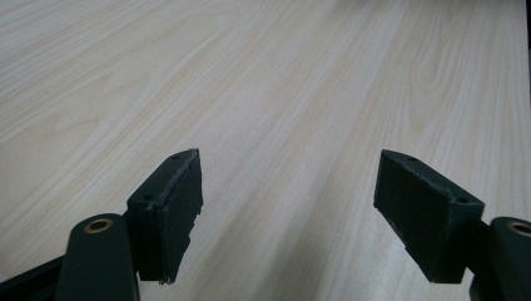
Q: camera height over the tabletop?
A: 0.13 meters
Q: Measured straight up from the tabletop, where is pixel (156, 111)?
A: 0.00 meters
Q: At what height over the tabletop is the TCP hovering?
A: 0.03 meters
